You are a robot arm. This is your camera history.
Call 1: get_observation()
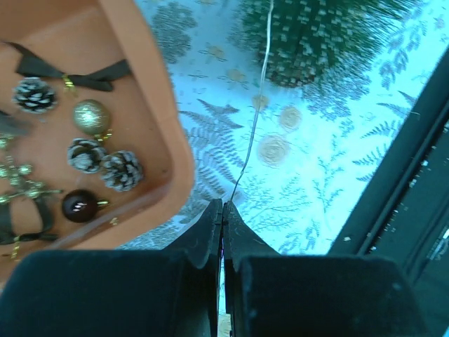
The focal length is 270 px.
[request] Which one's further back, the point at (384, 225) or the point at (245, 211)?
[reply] point at (384, 225)
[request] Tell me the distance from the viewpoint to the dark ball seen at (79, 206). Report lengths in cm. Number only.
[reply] 28.9
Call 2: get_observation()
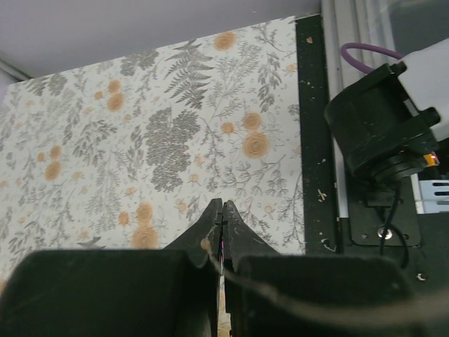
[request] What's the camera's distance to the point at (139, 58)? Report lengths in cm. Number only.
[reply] 54.8
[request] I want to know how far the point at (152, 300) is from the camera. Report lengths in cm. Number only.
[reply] 3.0
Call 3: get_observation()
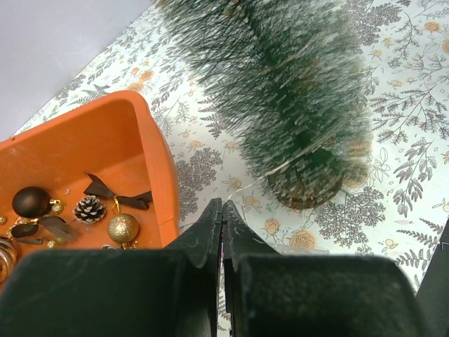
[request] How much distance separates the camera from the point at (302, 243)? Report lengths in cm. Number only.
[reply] 31.0
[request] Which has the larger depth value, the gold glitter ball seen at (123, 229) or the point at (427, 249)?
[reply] gold glitter ball seen at (123, 229)
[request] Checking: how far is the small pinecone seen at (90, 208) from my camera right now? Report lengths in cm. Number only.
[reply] 35.9
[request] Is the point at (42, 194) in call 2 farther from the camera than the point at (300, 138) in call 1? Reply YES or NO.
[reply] YES.
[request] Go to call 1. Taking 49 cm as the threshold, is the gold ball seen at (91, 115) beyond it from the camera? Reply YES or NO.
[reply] NO.
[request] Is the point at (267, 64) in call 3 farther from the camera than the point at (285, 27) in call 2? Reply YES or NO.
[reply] NO.
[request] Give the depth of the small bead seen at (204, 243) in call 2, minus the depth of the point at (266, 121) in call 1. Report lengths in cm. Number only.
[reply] -22.9
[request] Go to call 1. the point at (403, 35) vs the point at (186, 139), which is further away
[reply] point at (403, 35)
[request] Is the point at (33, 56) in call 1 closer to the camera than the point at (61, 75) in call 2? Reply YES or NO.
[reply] YES.
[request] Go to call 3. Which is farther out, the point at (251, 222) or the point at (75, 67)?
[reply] point at (75, 67)
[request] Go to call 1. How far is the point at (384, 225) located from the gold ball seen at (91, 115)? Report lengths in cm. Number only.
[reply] 34.9
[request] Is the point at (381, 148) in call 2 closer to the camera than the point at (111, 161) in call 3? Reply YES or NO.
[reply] YES.
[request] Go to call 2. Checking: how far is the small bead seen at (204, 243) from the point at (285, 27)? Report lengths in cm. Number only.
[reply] 46.2
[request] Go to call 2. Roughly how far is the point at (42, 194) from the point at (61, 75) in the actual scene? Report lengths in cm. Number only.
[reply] 28.3
